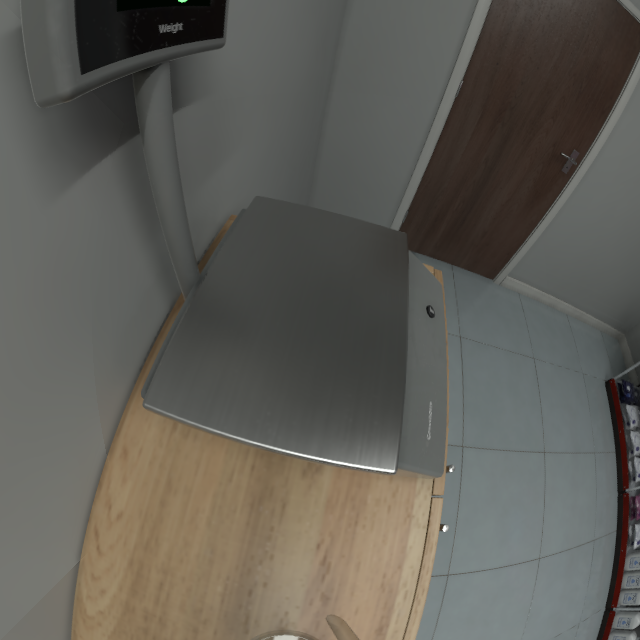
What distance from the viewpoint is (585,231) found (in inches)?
48.05

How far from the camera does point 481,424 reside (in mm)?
1200

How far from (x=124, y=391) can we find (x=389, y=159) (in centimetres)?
148.0

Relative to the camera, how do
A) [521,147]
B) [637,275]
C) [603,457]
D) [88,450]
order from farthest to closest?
[637,275] > [603,457] > [521,147] > [88,450]

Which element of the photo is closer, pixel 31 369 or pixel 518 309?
pixel 31 369

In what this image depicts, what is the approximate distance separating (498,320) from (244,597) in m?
1.861

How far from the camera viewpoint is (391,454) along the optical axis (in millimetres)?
225

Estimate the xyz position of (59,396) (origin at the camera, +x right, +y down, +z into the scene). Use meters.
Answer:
(-0.234, 0.069, 0.180)

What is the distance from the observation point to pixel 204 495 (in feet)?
0.866

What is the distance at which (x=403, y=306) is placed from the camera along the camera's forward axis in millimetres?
315

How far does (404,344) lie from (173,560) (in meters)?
0.353

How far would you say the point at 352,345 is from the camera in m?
0.278

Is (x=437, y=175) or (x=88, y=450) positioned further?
(x=437, y=175)

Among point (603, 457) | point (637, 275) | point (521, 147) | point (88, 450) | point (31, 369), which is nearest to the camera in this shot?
point (31, 369)

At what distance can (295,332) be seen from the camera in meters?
0.275

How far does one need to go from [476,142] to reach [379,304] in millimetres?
1350

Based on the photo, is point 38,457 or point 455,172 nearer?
point 38,457

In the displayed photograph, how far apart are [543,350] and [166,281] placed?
2.084 meters

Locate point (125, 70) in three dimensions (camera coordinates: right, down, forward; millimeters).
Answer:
(-109, -140, 92)

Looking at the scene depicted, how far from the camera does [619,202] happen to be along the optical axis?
3.155 ft

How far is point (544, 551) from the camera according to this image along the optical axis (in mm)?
825

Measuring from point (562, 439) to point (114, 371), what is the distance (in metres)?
2.020

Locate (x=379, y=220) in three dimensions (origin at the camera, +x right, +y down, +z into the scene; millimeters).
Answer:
(353, -591, 1631)
